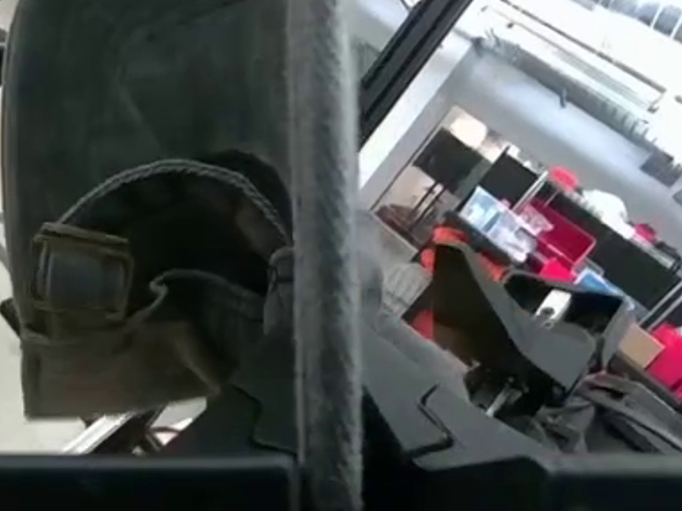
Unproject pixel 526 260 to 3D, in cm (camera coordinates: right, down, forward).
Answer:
(76.4, 2.0, 257.9)

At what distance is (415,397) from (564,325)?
0.763 feet

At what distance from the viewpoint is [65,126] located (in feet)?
0.516

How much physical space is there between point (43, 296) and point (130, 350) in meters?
0.028

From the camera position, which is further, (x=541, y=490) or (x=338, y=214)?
(x=338, y=214)

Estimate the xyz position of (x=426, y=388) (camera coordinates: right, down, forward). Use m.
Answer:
(0.010, 0.017, 0.075)

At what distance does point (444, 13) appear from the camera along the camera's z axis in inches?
22.73

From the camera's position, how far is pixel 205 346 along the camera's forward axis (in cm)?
15.8

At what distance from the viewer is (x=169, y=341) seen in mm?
157

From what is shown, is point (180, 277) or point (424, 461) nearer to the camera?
point (424, 461)

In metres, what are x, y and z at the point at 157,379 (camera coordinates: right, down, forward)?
(-0.053, 0.035, 0.160)

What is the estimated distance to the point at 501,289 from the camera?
235mm

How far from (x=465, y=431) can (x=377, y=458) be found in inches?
0.41

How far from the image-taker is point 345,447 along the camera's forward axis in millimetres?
66

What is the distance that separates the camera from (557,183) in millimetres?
4402

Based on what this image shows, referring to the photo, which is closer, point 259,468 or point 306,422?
point 259,468

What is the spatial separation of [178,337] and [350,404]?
0.100 metres

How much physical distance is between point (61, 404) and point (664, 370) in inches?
87.10

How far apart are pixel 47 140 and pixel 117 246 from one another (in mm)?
41

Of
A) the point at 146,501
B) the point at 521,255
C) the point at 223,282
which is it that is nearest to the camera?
the point at 146,501

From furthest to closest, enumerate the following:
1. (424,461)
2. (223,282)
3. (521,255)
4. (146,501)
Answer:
1. (521,255)
2. (223,282)
3. (424,461)
4. (146,501)

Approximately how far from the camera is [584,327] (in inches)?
11.20

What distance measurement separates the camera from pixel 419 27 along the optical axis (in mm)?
582
